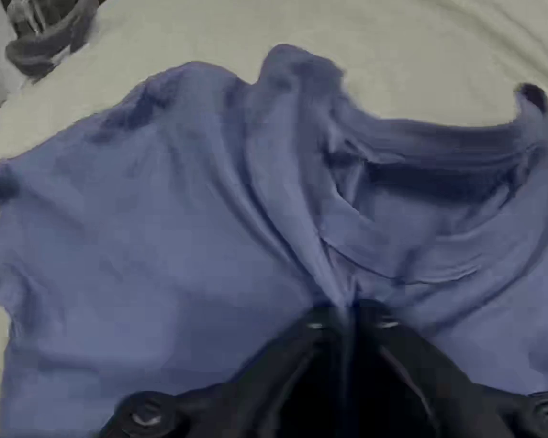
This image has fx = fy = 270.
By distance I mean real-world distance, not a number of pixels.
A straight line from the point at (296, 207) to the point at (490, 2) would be 0.354 m long.
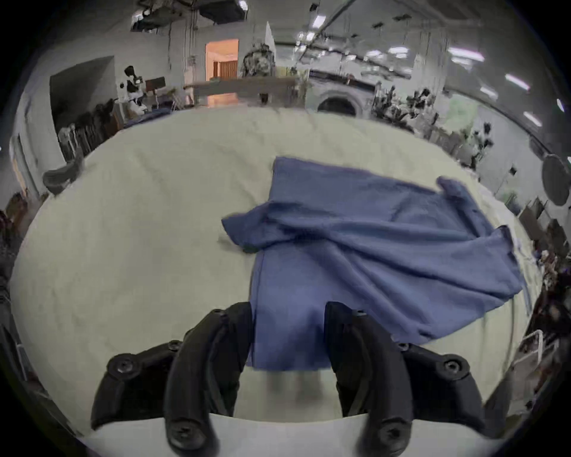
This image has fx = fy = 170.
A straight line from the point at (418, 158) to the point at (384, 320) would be 0.565 m long.
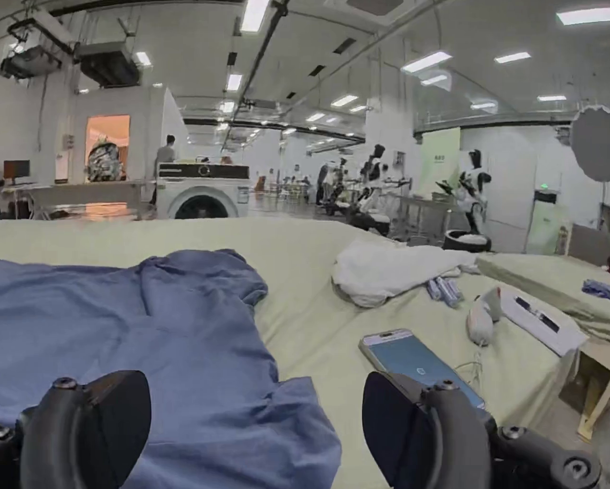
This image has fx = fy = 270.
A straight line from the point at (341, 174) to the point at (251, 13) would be 4.526 m long.
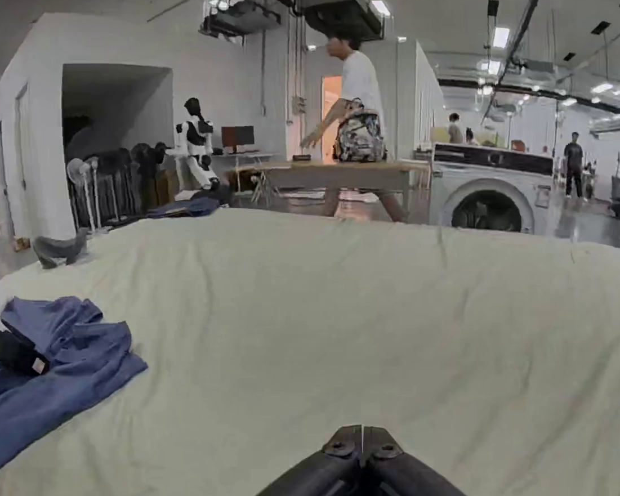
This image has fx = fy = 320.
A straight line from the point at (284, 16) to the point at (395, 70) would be 2.492 m long.
